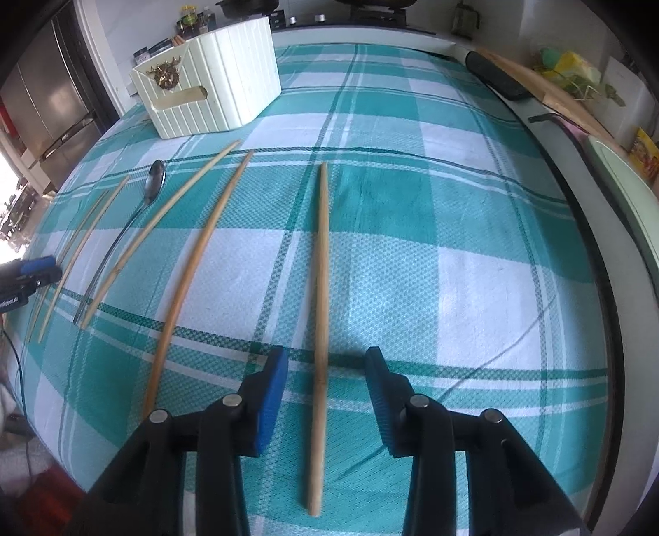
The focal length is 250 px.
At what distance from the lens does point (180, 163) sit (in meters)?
0.219

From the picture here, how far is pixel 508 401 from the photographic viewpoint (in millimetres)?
105

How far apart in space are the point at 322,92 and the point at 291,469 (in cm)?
38.5

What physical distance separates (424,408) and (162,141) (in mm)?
398

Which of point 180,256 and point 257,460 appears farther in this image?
point 180,256

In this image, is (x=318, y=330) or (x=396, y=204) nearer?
(x=318, y=330)

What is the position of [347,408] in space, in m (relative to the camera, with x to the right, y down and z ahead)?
(0.011, 0.062, 0.115)

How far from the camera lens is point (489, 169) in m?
0.185

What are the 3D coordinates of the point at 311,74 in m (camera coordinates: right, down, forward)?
(-0.022, -0.343, 0.308)

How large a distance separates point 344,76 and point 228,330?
398 millimetres

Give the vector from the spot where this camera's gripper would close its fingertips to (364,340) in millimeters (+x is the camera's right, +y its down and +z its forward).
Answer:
(20, -7, 1)

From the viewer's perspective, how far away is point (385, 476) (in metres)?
0.097

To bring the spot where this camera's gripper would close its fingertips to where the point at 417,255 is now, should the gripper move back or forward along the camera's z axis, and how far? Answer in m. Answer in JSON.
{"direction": "forward", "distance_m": 0.020}

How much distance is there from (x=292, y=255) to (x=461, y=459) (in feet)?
0.511

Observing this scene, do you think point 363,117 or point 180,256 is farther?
point 363,117

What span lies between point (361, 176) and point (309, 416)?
0.169 m

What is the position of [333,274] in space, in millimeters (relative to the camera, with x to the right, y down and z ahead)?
(5, -6, 148)

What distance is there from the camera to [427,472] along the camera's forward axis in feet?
0.155

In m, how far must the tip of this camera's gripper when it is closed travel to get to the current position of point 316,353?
0.006

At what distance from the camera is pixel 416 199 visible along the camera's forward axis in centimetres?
16.9

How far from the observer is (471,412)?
0.106 meters

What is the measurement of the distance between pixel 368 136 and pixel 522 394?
0.242m

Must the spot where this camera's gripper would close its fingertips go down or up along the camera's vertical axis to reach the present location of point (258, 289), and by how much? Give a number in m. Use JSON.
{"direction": "up", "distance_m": 0.034}

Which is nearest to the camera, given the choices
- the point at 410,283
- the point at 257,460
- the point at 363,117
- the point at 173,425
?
the point at 173,425

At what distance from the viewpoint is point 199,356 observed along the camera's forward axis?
131 millimetres

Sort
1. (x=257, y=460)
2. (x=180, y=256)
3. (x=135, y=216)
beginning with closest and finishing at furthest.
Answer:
(x=257, y=460) < (x=180, y=256) < (x=135, y=216)

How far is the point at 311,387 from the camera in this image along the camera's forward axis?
0.399 feet
